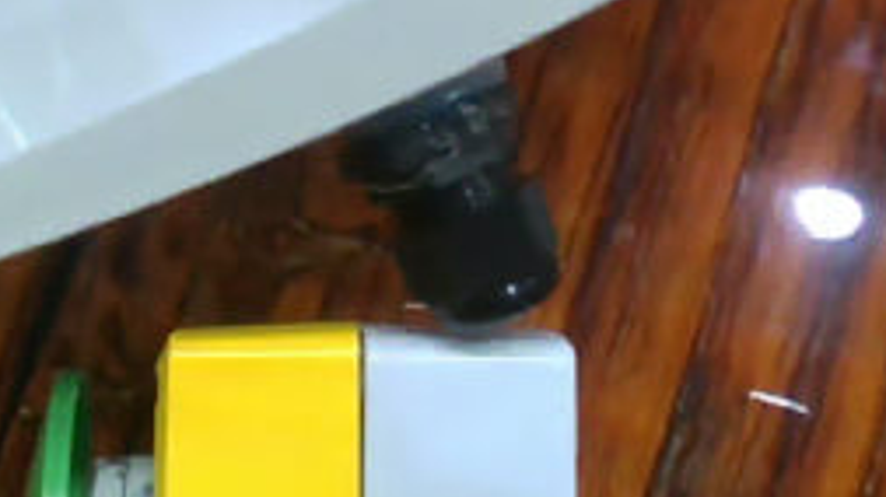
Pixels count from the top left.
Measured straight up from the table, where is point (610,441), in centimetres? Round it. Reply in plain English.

It's 0 cm up.

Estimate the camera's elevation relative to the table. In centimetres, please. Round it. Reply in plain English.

It's 31 cm up.

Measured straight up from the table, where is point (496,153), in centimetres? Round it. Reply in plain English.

It's 8 cm up.

